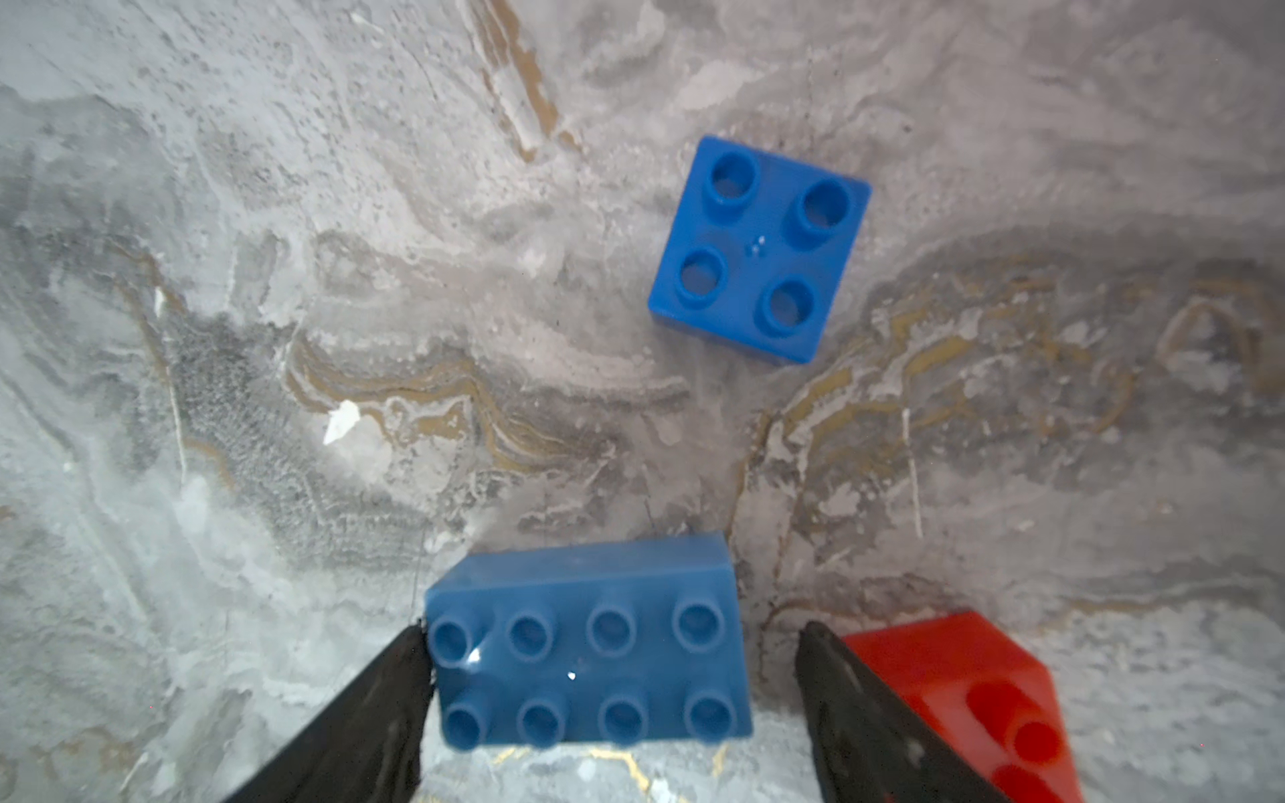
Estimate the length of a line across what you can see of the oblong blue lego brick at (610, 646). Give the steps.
Actual size ≈ 5.4 cm
Edges: (463, 660), (741, 634)
Apparent size = √((741 - 463)² + (660 - 634)²) = 279 px
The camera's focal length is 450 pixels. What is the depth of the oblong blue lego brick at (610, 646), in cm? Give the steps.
Depth = focal length · actual size / apparent size = 450 · 5.4 / 279 = 8.7 cm
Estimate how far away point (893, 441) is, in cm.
9.8
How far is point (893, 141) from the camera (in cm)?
9.6
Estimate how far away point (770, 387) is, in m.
0.101
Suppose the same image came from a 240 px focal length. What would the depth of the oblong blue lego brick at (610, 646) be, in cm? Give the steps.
Depth = focal length · actual size / apparent size = 240 · 5.4 / 279 = 4.6 cm
